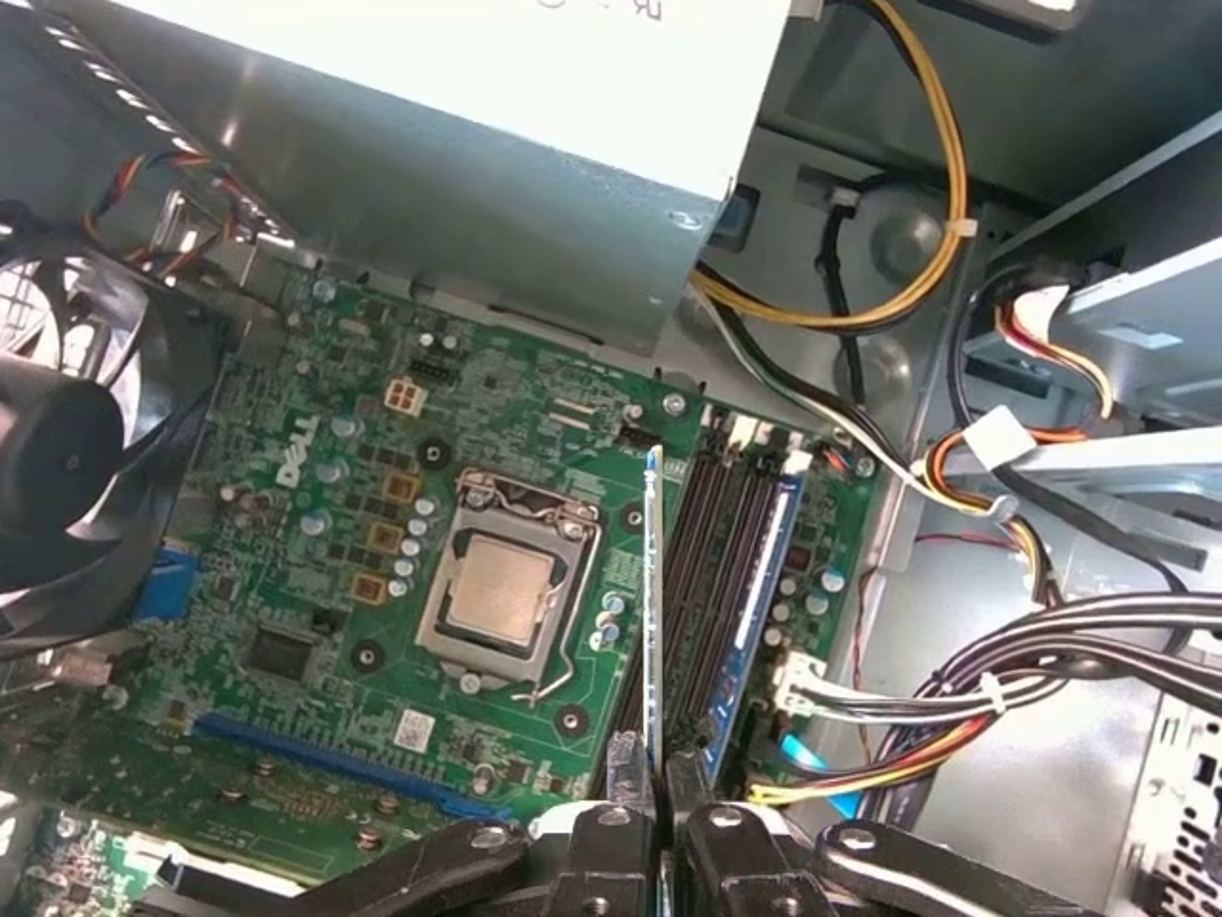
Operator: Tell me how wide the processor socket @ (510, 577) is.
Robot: Somewhere near 50 mm.
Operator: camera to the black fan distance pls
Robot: Close to 177 mm.
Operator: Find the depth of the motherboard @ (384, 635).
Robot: The depth is 266 mm.
